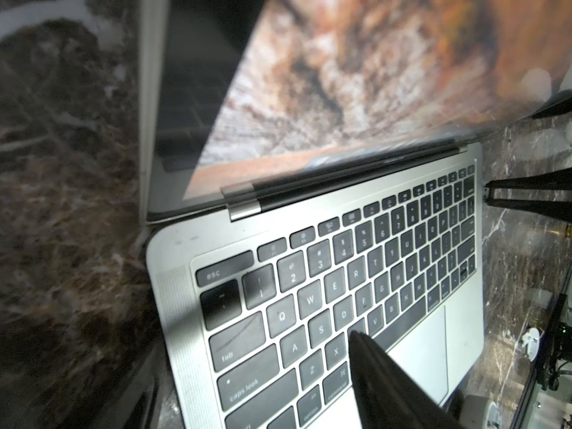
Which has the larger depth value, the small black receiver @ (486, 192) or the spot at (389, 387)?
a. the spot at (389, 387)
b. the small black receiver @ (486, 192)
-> b. the small black receiver @ (486, 192)
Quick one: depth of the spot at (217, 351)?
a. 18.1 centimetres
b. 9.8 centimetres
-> b. 9.8 centimetres
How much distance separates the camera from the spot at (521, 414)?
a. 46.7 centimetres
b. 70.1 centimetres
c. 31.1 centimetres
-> a. 46.7 centimetres
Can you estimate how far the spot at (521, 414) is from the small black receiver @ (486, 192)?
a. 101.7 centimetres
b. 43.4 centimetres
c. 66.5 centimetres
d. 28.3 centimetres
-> b. 43.4 centimetres
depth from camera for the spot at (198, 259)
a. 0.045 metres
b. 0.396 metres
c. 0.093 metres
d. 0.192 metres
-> c. 0.093 metres
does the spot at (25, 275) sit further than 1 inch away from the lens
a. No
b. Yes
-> b. Yes
